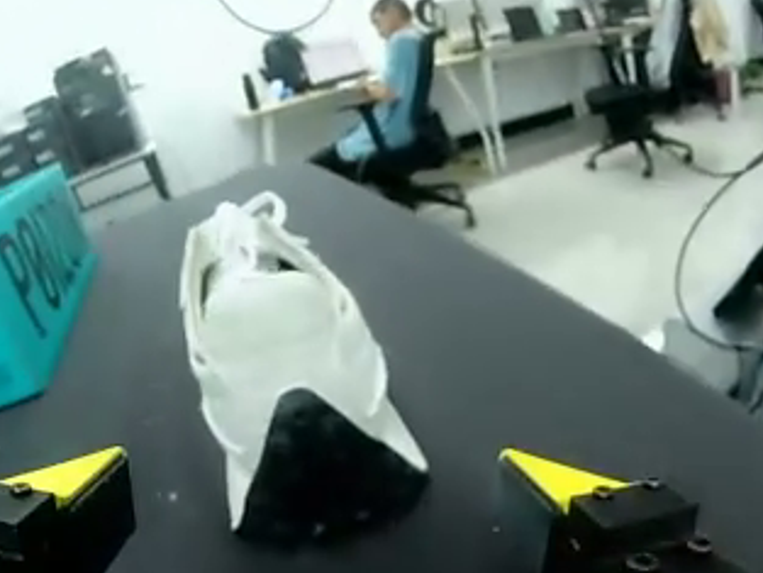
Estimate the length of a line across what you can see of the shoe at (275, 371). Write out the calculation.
Physical size ≈ 7.4 cm
Endpoints: (201, 391), (378, 345)
Apparent size = √((378 − 201)² + (391 − 345)²) = 183 px
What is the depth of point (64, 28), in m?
2.69
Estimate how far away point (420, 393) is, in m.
0.28
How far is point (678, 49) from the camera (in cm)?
227.4
